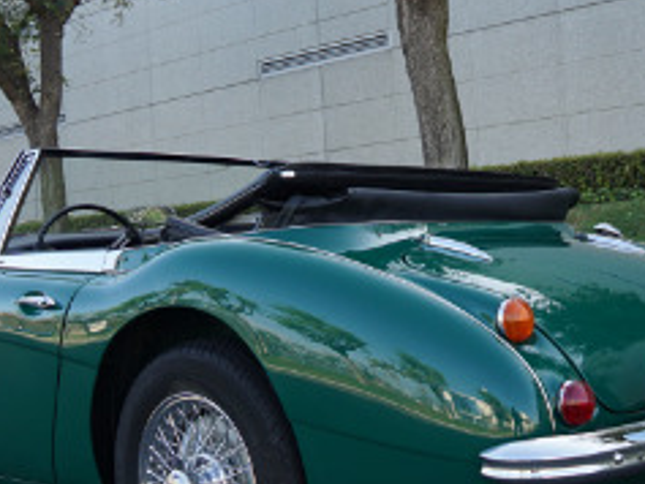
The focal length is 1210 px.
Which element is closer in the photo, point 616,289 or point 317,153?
point 616,289

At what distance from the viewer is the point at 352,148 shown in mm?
22625

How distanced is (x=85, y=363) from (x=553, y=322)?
1471 mm

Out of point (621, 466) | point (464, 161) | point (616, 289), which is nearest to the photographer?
point (621, 466)

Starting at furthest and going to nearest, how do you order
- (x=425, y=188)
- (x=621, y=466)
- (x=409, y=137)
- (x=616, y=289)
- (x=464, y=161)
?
(x=409, y=137)
(x=464, y=161)
(x=425, y=188)
(x=616, y=289)
(x=621, y=466)

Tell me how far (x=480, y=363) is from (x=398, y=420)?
0.25 m

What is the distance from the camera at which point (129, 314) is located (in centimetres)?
361

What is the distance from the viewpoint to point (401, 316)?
3041mm

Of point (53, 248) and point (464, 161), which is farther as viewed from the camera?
point (464, 161)

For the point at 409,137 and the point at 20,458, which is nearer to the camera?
the point at 20,458

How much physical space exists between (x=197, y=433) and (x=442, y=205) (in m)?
1.12

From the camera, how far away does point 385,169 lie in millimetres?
3951

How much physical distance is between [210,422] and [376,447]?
26.1 inches

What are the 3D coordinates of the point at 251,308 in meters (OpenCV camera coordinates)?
(-0.19, 0.18, 3.28)

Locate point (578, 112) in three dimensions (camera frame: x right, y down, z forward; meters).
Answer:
(4.02, -2.02, 19.12)

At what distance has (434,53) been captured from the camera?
423 inches

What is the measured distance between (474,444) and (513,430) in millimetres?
96

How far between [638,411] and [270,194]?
4.42 ft

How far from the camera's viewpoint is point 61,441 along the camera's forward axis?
12.7 feet

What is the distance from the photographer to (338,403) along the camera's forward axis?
3052 millimetres

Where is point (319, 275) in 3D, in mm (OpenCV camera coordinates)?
(-6, 93, 3240)

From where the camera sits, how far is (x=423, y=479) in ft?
9.54

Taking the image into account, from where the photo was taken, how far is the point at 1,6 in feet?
60.1
